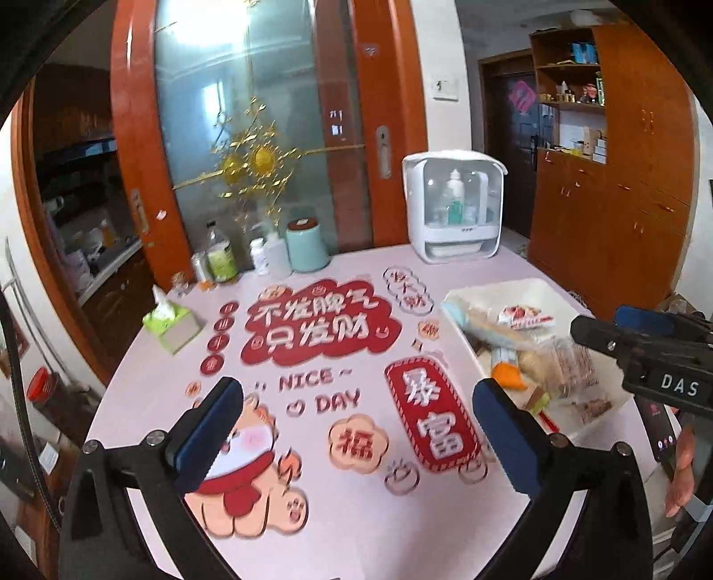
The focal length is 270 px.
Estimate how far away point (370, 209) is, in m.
0.817
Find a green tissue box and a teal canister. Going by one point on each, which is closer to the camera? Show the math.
Green tissue box: pixel (174, 333), depth ≈ 51.3 cm
Teal canister: pixel (305, 244), depth ≈ 71.8 cm
Comparison: 51.3 < 71.8
Closer: green tissue box
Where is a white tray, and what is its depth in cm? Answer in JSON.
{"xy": [469, 369], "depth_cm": 35.3}
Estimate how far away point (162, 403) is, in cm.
40.3
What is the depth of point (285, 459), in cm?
32.2
